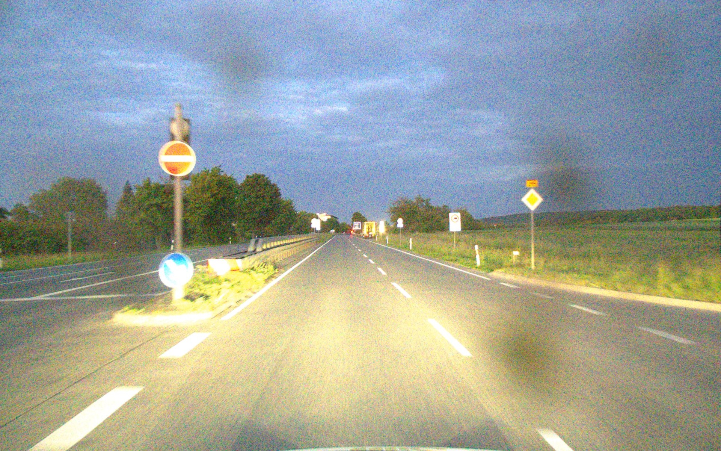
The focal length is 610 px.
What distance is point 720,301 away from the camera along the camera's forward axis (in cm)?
1284

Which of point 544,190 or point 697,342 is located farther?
point 544,190

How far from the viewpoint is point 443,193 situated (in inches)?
1756

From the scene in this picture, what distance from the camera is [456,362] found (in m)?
7.00

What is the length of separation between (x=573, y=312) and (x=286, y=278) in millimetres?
9432

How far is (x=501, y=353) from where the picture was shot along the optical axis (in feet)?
25.1

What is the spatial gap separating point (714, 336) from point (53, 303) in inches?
488

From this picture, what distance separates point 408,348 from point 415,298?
580 centimetres

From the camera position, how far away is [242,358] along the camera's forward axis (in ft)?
23.2

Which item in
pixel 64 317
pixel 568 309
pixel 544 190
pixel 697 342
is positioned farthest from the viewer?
pixel 544 190

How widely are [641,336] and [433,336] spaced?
3184 mm

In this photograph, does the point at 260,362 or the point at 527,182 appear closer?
the point at 260,362

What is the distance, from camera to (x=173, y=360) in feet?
22.5

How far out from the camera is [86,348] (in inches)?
297

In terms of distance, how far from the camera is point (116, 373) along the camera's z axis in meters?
6.26

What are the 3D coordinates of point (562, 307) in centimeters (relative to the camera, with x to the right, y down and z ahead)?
(403, 168, 1247)

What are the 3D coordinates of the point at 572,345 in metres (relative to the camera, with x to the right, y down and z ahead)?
(2.86, 1.63, 8.43)

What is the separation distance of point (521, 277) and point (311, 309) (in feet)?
35.7

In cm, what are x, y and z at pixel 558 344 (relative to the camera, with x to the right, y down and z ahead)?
(266, 162, 842)

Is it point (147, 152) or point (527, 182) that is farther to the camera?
point (527, 182)

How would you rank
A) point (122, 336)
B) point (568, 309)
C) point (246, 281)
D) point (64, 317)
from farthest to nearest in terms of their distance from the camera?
point (246, 281)
point (568, 309)
point (64, 317)
point (122, 336)

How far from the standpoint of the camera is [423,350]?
25.3 ft

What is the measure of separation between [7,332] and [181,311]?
2620 mm
